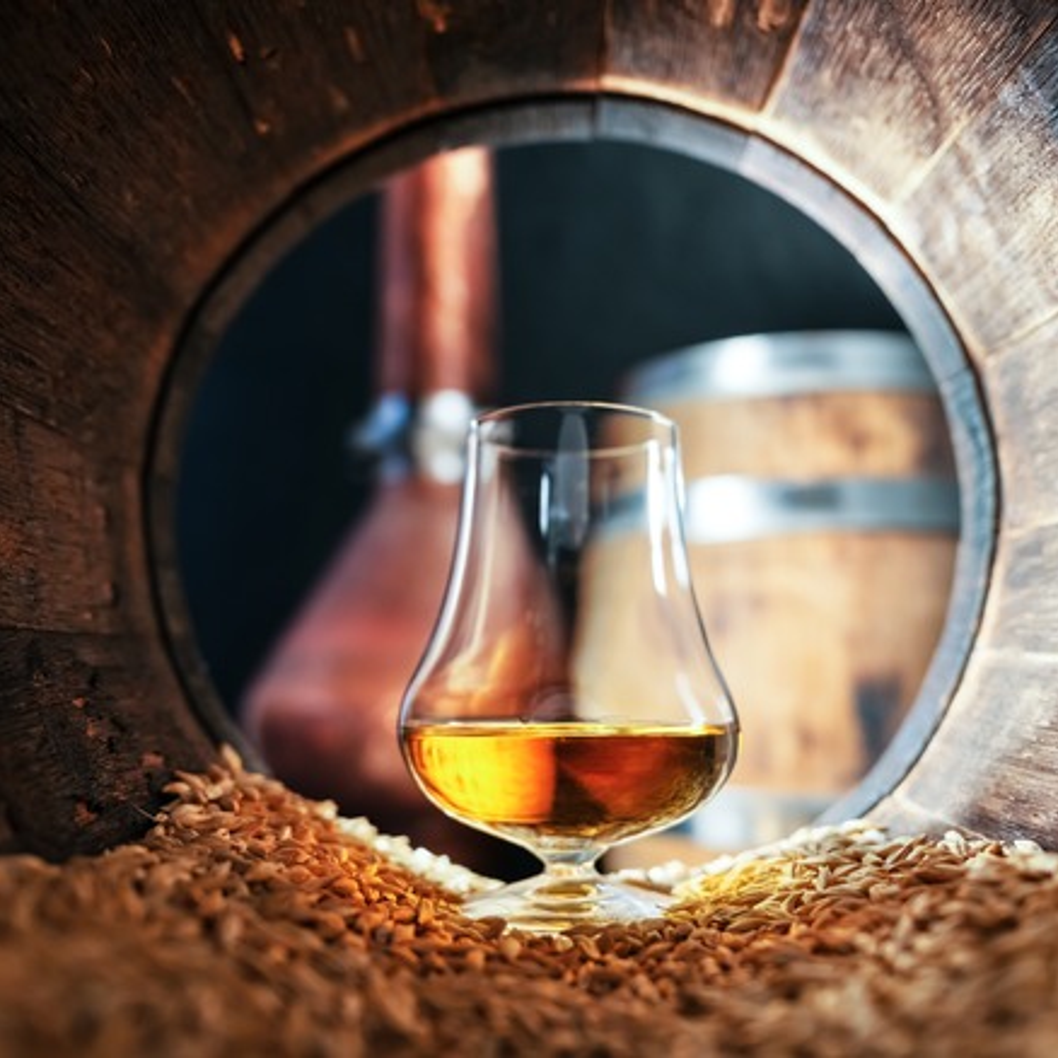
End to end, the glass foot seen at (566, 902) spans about 1.7 inches.
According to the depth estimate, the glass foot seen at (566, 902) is 14.4 inches from the camera.
